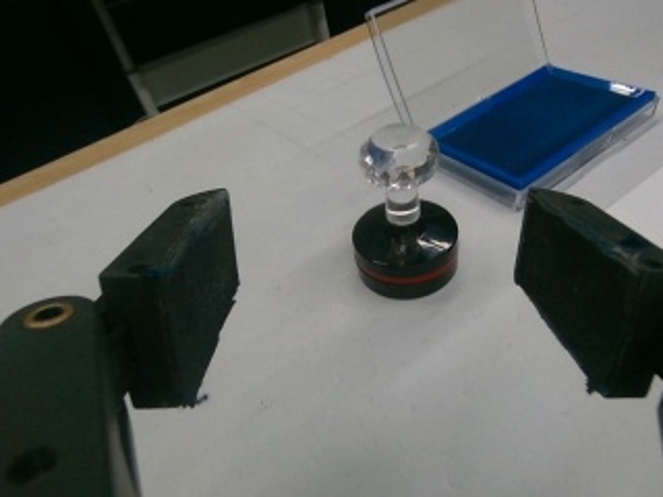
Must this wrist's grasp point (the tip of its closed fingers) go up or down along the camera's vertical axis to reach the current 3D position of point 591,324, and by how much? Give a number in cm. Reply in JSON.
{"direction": "down", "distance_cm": 1.9}

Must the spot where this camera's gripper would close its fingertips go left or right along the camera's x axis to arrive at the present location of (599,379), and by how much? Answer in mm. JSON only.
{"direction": "right", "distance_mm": 38}

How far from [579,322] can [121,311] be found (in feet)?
0.271

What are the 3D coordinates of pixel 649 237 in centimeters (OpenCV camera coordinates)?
(16.0, -0.6, 21.6)

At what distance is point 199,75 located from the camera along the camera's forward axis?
1.693 metres

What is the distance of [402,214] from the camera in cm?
20.9

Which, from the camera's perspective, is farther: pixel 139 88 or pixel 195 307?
pixel 139 88

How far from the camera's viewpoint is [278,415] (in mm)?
190

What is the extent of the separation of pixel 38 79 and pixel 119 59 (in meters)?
0.247

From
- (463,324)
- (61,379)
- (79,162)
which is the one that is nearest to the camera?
(61,379)

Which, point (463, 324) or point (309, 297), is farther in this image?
point (309, 297)

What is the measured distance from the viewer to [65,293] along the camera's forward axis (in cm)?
27.6

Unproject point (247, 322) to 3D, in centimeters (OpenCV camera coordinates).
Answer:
(-4.2, 3.7, 23.0)

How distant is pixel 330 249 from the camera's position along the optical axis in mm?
258

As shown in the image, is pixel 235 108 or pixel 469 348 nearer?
pixel 469 348

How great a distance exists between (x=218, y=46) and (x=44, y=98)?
60.3 centimetres

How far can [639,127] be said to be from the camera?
0.283m

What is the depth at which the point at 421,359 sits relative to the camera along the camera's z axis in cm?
19.5

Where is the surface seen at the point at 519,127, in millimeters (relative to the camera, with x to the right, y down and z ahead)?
(122, -79, 285)

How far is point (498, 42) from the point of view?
31.7cm

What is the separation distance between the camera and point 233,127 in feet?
1.307

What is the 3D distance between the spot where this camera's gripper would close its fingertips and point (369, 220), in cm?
12.5

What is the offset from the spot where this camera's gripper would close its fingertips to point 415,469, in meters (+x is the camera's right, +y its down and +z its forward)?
(0.020, 0.085, 0.055)

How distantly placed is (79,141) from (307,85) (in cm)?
145.6

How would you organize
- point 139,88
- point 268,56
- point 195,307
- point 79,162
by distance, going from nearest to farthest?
point 195,307 < point 79,162 < point 139,88 < point 268,56

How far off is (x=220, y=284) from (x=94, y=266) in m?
0.230

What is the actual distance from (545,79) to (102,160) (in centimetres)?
36.8
